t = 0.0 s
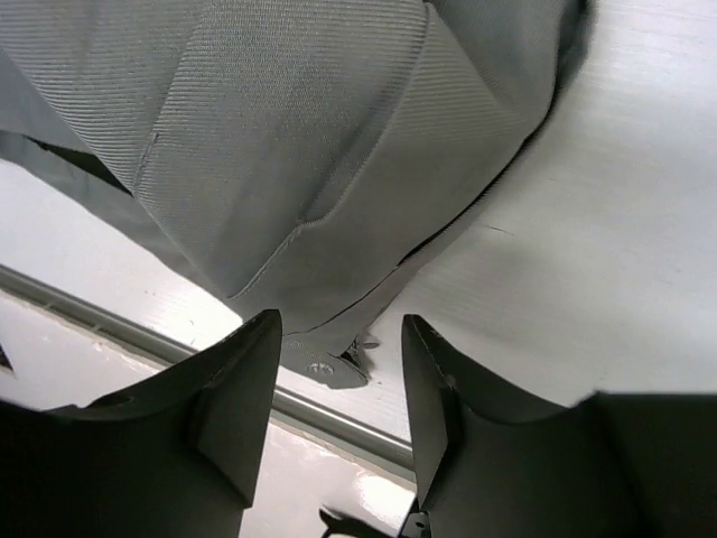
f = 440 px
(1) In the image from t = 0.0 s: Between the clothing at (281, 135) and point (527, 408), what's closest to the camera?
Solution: Point (527, 408)
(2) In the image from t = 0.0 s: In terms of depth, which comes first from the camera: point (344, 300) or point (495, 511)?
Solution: Point (495, 511)
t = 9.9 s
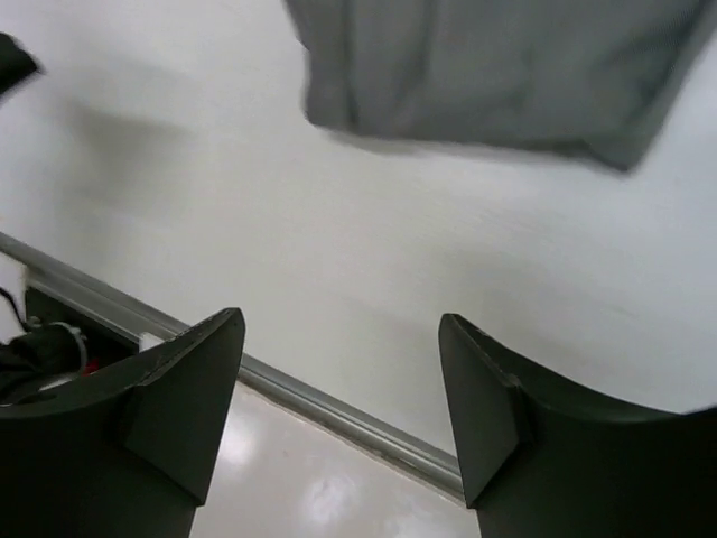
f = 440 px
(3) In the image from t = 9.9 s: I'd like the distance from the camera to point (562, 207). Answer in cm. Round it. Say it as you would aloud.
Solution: Twenty-seven centimetres
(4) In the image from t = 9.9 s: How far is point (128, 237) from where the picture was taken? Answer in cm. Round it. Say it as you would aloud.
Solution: Forty-five centimetres
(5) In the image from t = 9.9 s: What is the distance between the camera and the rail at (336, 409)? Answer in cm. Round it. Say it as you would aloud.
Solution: Thirty-eight centimetres
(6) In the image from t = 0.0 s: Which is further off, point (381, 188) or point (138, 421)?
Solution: Point (381, 188)
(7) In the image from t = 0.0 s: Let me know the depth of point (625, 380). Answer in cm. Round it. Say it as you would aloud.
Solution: Twenty centimetres
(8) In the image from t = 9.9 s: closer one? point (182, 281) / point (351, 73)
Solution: Point (351, 73)
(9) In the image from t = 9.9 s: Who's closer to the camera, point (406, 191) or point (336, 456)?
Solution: Point (406, 191)
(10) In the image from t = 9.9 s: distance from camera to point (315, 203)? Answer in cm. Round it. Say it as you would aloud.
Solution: Thirty-four centimetres
